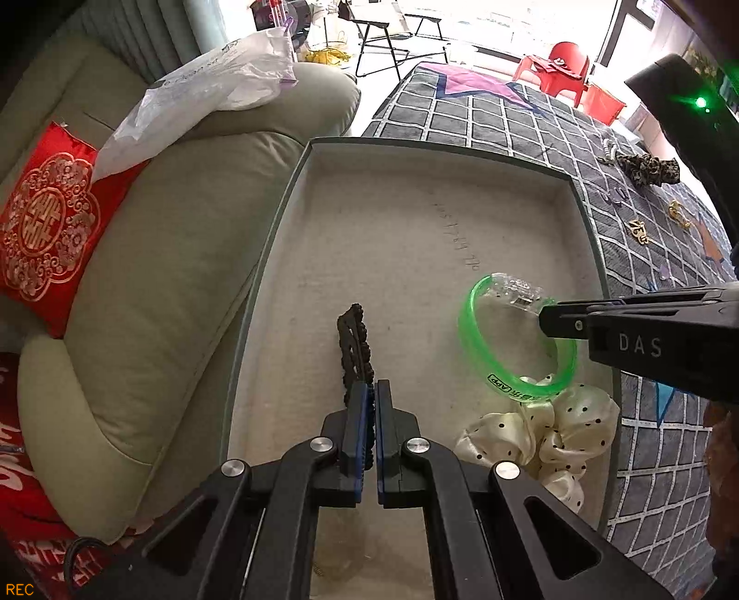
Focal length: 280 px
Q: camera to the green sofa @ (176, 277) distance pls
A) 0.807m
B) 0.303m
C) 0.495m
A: B
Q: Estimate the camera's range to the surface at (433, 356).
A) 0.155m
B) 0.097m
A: A
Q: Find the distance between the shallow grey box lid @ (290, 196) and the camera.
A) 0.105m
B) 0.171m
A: B
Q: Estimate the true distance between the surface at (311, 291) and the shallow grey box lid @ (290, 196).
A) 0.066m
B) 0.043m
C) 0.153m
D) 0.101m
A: A
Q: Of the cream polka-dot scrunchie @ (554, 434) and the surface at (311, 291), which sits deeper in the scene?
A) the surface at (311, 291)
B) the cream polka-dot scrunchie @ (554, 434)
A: A
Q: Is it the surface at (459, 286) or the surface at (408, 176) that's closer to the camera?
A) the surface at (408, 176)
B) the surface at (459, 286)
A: B
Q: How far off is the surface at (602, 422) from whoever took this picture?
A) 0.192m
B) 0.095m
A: B
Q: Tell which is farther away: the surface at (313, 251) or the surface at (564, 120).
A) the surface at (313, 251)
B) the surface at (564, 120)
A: B
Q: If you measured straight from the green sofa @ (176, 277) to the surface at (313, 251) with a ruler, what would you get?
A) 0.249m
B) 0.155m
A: A
